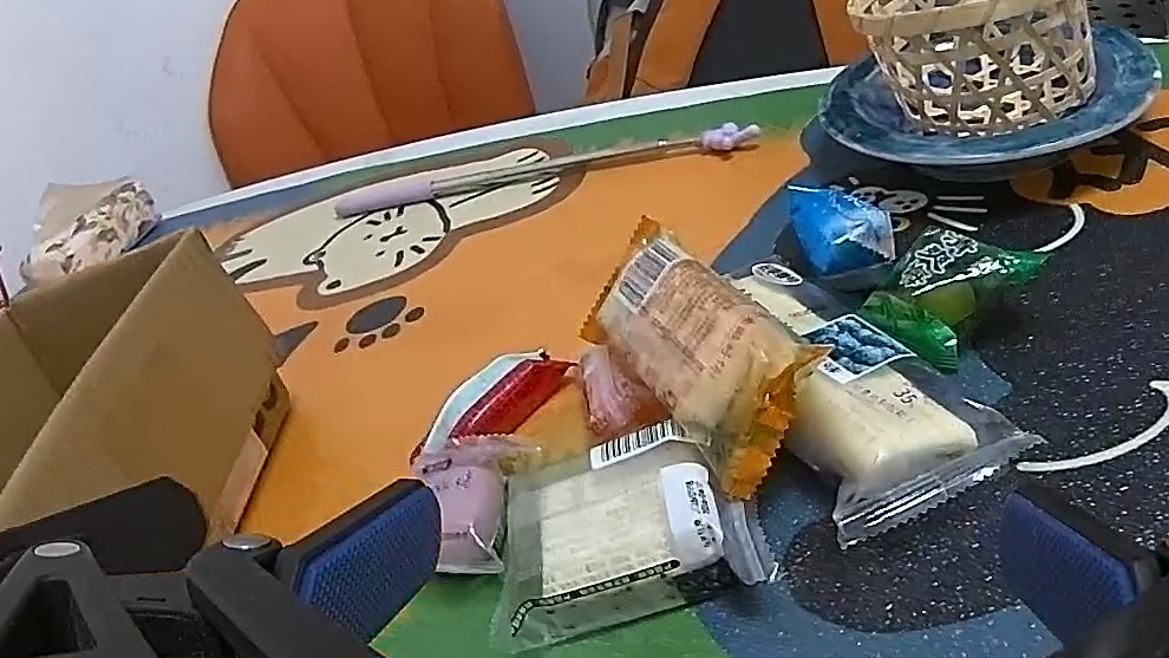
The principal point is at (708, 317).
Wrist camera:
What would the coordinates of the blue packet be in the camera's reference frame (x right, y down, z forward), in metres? (0.047, -0.015, 0.322)
